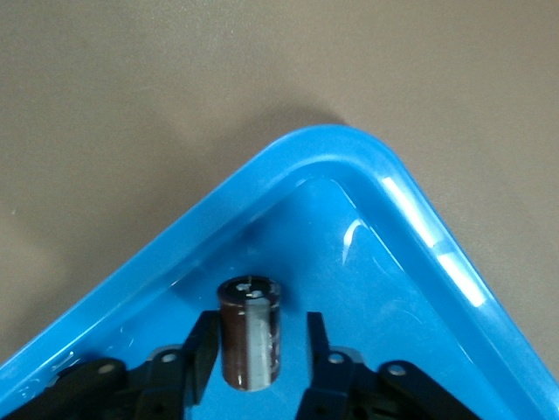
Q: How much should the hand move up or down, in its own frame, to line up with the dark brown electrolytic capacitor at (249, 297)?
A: Up 2.8 cm
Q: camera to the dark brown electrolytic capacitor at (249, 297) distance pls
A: 14.5 cm
